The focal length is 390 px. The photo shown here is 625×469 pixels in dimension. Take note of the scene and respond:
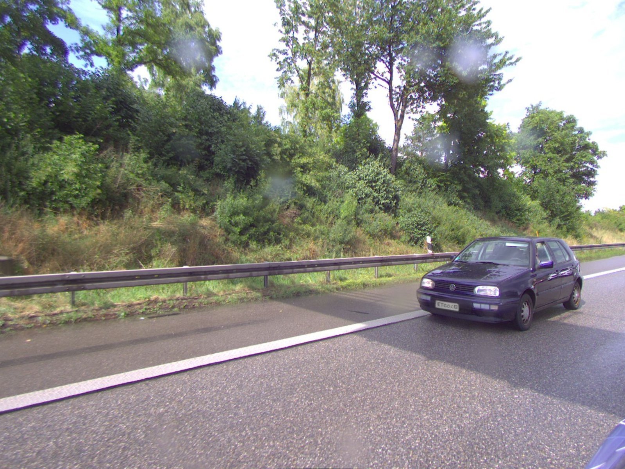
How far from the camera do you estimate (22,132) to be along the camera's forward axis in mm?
10875

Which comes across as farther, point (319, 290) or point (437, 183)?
point (437, 183)

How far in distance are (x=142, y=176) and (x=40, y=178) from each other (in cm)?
292

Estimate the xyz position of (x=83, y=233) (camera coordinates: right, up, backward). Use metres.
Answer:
(-6.06, 0.03, -10.38)

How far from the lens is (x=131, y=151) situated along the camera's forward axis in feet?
40.7

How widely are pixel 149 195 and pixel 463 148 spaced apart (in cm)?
2015

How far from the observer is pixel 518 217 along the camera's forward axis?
28.0 meters

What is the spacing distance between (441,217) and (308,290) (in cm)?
1357

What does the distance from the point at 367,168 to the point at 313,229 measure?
5.73 meters

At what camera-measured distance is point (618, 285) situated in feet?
34.8

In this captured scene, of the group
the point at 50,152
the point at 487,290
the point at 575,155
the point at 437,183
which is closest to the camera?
the point at 487,290

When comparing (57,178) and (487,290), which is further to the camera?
(57,178)

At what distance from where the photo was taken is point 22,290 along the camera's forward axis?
20.3 feet

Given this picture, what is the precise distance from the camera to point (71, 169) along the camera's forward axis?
398 inches

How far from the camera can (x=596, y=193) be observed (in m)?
34.3

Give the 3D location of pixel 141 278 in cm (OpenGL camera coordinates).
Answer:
(-317, -78, -730)

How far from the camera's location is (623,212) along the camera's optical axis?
6717 centimetres

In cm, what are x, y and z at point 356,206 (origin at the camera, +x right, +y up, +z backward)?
(198, 122, -1732)

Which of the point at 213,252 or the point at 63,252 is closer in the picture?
the point at 63,252

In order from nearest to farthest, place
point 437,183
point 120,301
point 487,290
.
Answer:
1. point 487,290
2. point 120,301
3. point 437,183

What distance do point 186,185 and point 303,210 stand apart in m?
4.57

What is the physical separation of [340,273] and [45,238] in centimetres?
796

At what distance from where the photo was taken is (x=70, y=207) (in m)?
10.8
